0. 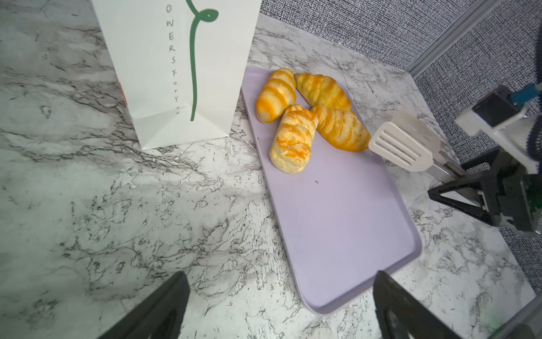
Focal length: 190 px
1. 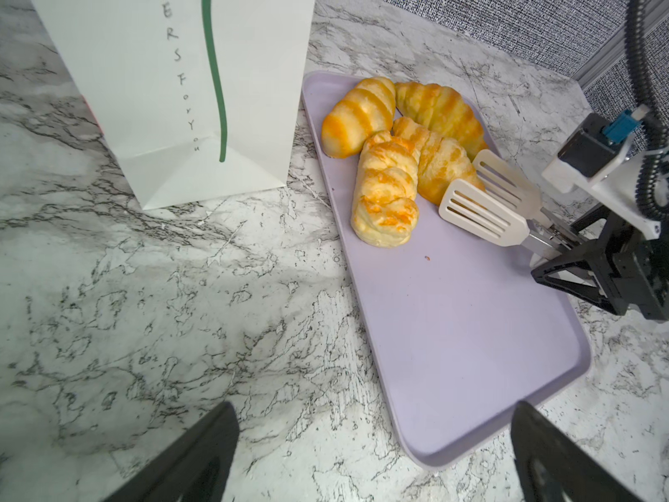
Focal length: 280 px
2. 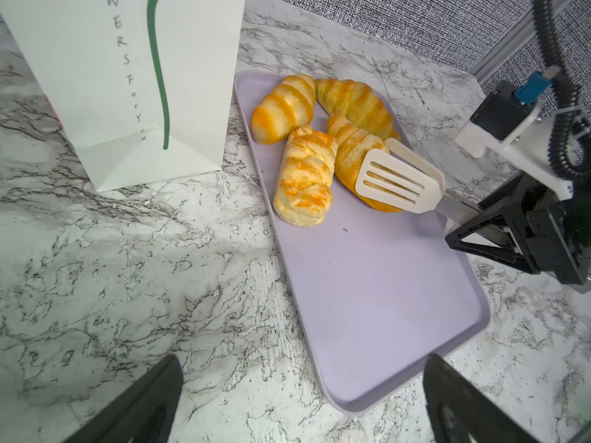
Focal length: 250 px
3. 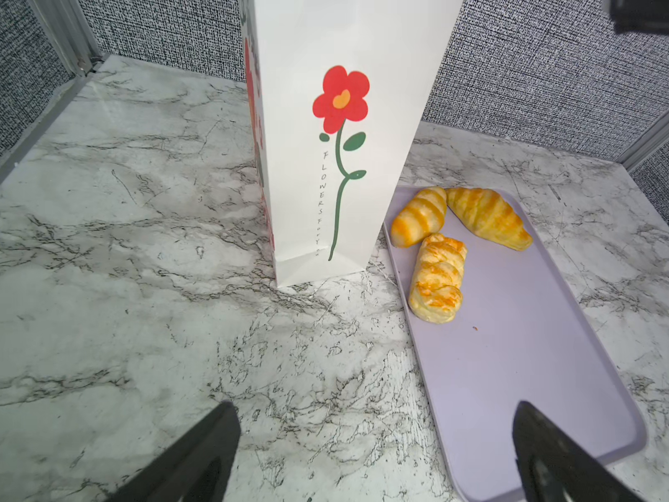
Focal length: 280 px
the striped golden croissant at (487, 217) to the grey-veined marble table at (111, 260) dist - 0.463 metres.
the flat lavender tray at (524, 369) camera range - 0.310 metres.
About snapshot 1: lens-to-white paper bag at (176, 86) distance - 0.163 metres.
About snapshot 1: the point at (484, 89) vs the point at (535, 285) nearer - The point at (535, 285).
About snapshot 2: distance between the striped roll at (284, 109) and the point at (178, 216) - 0.163 metres.
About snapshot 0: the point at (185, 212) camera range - 0.220 metres.
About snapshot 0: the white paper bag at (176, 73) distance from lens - 0.170 metres.
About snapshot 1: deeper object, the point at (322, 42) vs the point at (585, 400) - The point at (322, 42).
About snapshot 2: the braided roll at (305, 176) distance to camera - 0.250 metres.
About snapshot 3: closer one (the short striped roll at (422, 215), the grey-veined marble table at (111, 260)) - The grey-veined marble table.
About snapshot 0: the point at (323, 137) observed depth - 0.362 metres.
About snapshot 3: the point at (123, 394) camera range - 0.266 metres.
